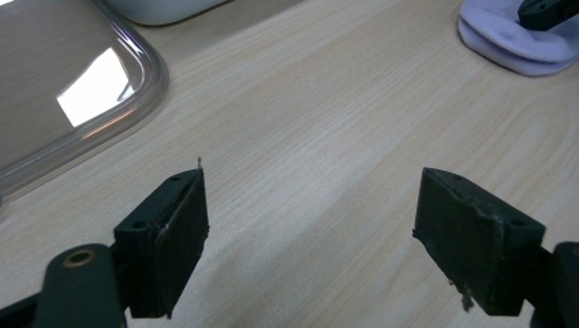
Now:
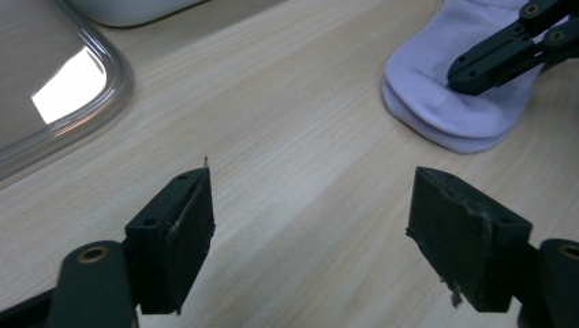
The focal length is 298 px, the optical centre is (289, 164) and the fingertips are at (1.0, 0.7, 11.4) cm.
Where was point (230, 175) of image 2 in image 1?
[263, 168]
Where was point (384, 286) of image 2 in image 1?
[417, 278]
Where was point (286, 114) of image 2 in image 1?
[315, 108]
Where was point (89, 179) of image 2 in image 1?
[130, 170]
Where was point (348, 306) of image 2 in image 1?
[382, 297]
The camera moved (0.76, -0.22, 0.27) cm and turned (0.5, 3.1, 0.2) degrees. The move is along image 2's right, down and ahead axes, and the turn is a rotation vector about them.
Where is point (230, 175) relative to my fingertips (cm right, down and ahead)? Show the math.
Match in image 1: (263, 168)
Lens distortion: small
Without the rotation = (263, 168) rotated by (-0.5, -3.1, -0.2) degrees = (247, 171)
Parallax in x = 247 - 230 = 17 px
Pixels from centre = 247 - 289 = -42 px
Depth = (focal length × move right - pixels from centre × move ahead) / parallax = (298 × 0.76 - (-42) × 0.27) / 17 = (226.48 - (-11.34)) / 17 = 237.82 / 17 = 14.0 cm
Right of the camera = (x - centre x) × depth / focal length = (230 - 289) × 14.0 / 298 = -2.8 cm
Down from the camera = (y - centre y) × depth / focal length = (175 - 164) × 14.0 / 298 = 0.5 cm
Offset = (right, down, depth) - fingertips = (-2.8, 0.5, 14.0) - (1.0, 0.7, 11.4) = (-3.8, -0.2, 2.6) cm
Would closing now pinch that exact spot? no
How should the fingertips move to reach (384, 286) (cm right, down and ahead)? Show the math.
Match in image 1: (417, 278)
Lens distortion: small
Without the rotation = (417, 278) rotated by (-0.5, -3.1, -0.2) degrees = (399, 278)
Parallax in x = 399 - 384 = 15 px
Pixels from centre = 399 - 289 = 110 px
Depth = (focal length × move right - pixels from centre × move ahead) / parallax = (298 × 0.76 - 110 × 0.27) / 15 = (226.48 - 29.7) / 15 = 196.78 / 15 = 13.1 cm
Right of the camera = (x - centre x) × depth / focal length = (384 - 289) × 13.1 / 298 = 4.2 cm
Down from the camera = (y - centre y) × depth / focal length = (286 - 164) × 13.1 / 298 = 5.4 cm
Offset = (right, down, depth) - fingertips = (4.2, 5.4, 13.1) - (1.0, 0.7, 11.4) = (3.2, 4.7, 1.7) cm
Would closing now pinch that exact spot? no
